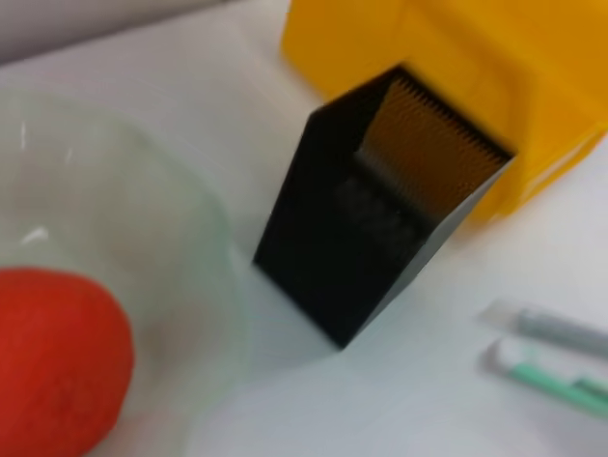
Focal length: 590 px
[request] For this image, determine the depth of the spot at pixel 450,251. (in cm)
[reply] I'd estimate 38.1cm.
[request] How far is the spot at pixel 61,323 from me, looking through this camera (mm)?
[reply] Looks like 207mm.
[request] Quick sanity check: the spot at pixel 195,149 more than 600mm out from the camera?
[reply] No
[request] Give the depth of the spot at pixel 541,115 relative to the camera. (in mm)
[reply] Depth: 434mm.
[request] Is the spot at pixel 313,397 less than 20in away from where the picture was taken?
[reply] Yes
